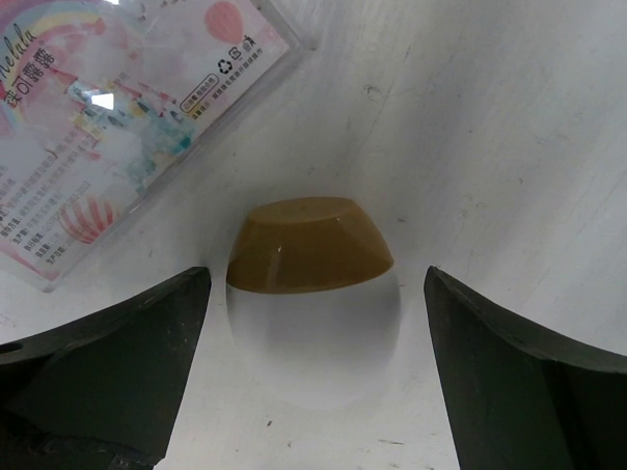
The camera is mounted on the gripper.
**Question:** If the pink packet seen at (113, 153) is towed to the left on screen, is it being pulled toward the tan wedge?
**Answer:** No.

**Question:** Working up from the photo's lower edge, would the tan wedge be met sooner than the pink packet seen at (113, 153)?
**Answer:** Yes.

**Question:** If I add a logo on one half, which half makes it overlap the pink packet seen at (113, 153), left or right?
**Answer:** Left.

